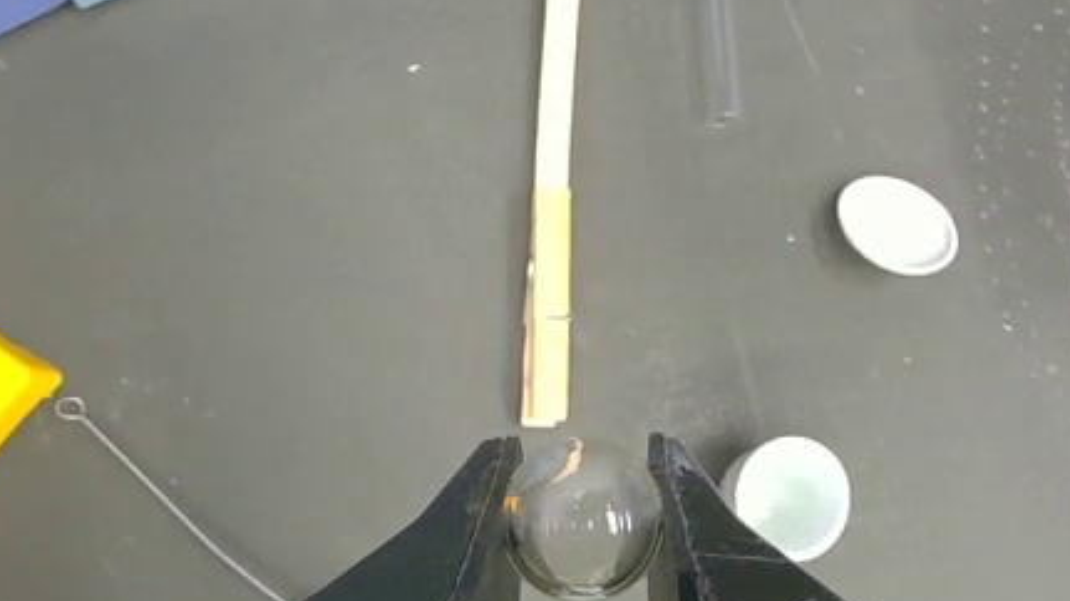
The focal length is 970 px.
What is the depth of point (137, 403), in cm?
33.4
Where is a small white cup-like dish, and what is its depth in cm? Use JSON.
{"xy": [790, 488], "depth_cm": 36.6}
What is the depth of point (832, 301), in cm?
41.1
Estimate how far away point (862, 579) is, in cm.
39.8
